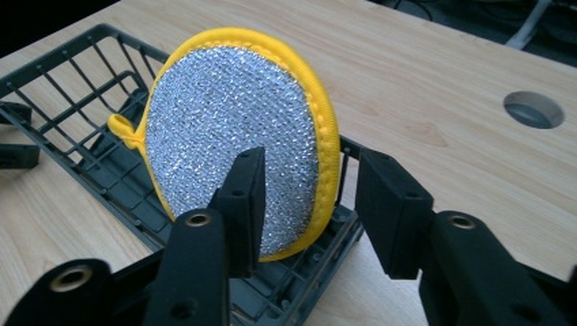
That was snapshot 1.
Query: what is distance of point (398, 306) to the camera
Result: Point (398, 306) sits 0.191 m from the camera.
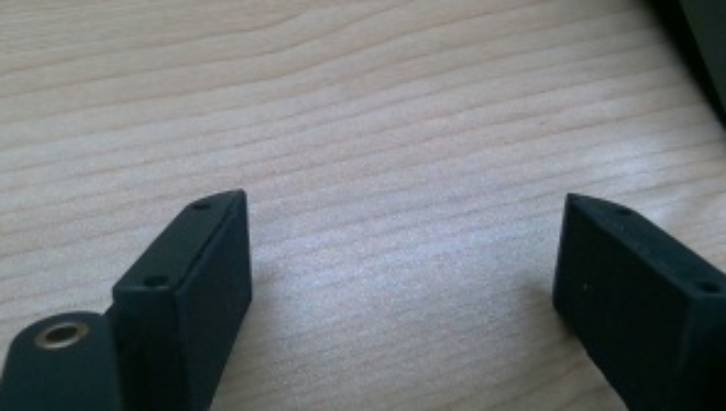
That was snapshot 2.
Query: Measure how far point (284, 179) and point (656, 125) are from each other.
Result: The 3D distance between point (284, 179) and point (656, 125) comes to 0.094 m.
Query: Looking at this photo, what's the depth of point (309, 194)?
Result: Seen from the camera, point (309, 194) lies at a depth of 0.122 m.
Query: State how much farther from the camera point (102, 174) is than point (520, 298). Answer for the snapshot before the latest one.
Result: The camera's distance to point (102, 174) is greater than its distance to point (520, 298) by 0.188 m.
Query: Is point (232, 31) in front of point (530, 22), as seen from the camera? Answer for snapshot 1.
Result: Yes.
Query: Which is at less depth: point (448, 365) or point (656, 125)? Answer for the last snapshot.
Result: Comparing point (448, 365) with point (656, 125), the nearer to the camera is point (448, 365).
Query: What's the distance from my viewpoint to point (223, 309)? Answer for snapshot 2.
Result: Looking through the camera, point (223, 309) is about 0.079 m away.
